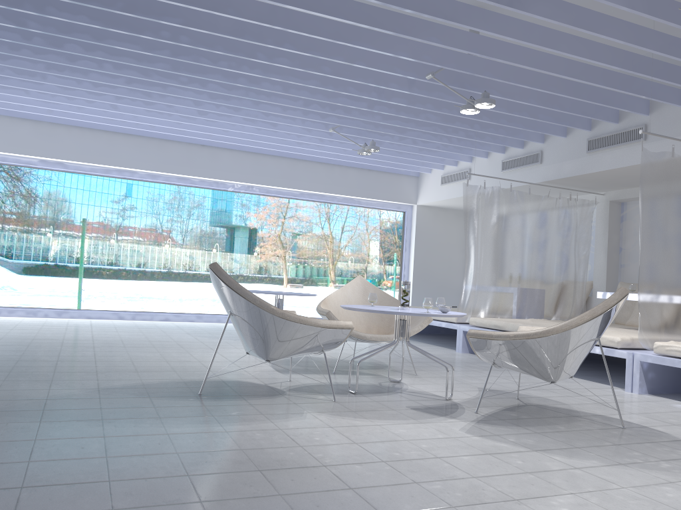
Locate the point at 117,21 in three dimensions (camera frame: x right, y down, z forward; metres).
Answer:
(-1.66, -1.74, 4.39)

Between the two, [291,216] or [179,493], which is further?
[291,216]

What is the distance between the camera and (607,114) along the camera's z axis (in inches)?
231

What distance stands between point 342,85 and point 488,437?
371 centimetres

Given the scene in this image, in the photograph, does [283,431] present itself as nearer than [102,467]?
No

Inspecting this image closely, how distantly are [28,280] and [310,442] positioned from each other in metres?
7.80

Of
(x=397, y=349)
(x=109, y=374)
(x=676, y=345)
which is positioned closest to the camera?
(x=109, y=374)

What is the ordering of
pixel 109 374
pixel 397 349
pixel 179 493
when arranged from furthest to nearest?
1. pixel 397 349
2. pixel 109 374
3. pixel 179 493

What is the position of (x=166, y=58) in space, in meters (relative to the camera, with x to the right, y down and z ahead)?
(-1.54, -1.74, 5.21)

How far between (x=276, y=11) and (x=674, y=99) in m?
3.61

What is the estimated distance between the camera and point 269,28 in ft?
14.8

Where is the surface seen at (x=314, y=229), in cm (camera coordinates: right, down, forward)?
(-46, -46, 1067)

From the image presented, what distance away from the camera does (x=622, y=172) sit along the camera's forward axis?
609cm

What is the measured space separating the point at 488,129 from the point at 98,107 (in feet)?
14.4

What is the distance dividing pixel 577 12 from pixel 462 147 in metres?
3.83

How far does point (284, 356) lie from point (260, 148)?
218 inches

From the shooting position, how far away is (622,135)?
587 centimetres

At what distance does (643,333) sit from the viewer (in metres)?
4.38

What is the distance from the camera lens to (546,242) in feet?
22.6

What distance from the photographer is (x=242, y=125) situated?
7.26 metres

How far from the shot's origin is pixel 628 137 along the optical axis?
5796 mm

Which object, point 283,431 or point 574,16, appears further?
point 574,16

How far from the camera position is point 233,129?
23.7 ft
